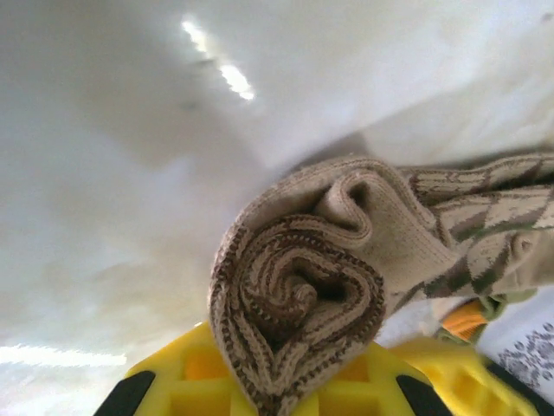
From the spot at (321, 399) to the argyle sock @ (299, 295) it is 2.1 centimetres.
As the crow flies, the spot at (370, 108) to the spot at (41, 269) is 7.1 centimetres.
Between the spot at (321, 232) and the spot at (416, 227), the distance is 2.4 centimetres.
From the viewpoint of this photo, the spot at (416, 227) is 8.1 centimetres away.
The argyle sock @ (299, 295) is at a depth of 7.3 centimetres.
